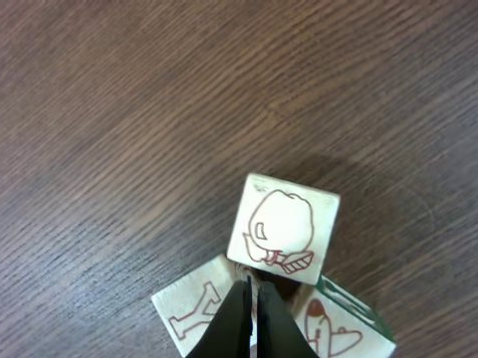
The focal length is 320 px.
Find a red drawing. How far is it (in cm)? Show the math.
Pixel: (198, 317)
Edge pixels: (175, 334), (217, 292)
Size in pixels = sqrt((217 - 175)^2 + (334 - 292)^2) = 59 px
Physical size: about 2.0 cm
Depth = focal length * physical size / size in pixels = 320 * 2.0 / 59 = 10.8 cm
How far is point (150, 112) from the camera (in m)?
0.144
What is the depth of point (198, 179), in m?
0.139
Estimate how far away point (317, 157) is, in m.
0.131
